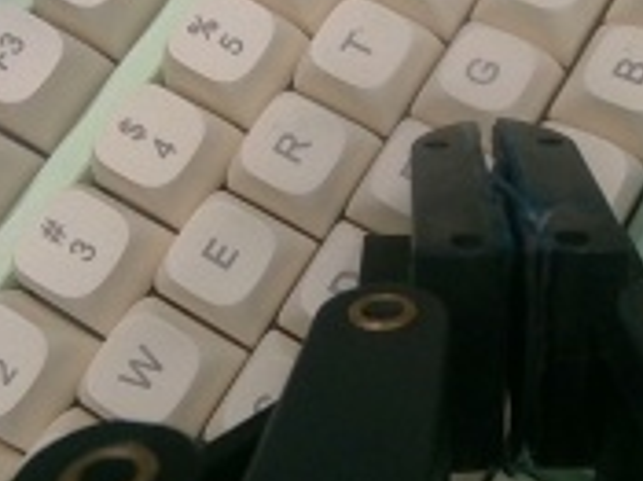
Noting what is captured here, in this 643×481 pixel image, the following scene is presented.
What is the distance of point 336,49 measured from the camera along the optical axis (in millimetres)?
122

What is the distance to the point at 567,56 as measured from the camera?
117mm

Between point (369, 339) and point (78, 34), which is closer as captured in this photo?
point (369, 339)

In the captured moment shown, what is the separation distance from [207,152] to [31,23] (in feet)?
0.115

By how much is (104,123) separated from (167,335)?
0.124ft

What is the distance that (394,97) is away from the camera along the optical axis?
0.392 ft

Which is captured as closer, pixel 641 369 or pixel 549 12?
pixel 641 369

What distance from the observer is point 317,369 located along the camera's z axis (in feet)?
0.231

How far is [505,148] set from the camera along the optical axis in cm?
9.8

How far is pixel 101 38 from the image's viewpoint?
0.133m

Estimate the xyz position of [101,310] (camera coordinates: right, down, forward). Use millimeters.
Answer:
(-30, 10, 118)

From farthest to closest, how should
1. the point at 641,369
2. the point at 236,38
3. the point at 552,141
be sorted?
the point at 236,38, the point at 552,141, the point at 641,369

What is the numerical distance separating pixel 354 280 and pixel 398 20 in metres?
0.042

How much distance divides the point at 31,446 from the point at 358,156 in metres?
0.061

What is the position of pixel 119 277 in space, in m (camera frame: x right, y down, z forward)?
(-0.028, 0.005, 0.118)

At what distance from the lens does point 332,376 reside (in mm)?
69

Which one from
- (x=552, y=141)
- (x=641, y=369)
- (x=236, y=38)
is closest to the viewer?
(x=641, y=369)

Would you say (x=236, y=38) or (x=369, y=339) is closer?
(x=369, y=339)

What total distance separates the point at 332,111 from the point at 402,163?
0.050ft

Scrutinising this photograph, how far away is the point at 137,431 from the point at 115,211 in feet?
0.184

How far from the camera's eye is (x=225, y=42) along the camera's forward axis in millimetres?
124

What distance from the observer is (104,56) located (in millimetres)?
135

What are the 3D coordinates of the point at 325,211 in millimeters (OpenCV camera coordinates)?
(1, -4, 117)
